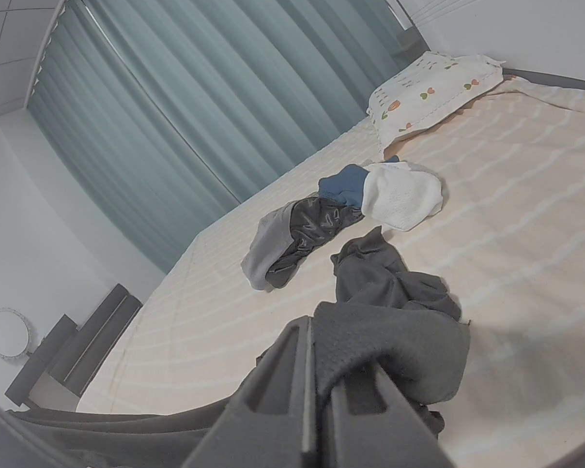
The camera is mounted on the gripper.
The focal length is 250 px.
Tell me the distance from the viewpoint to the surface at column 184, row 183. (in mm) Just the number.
2055

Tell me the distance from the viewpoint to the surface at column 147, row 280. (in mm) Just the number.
2757

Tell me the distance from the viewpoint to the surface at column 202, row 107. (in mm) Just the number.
1610

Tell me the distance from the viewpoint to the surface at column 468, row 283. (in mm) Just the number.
273

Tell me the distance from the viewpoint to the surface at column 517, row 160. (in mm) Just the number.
315

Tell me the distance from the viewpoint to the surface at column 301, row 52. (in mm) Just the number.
1280

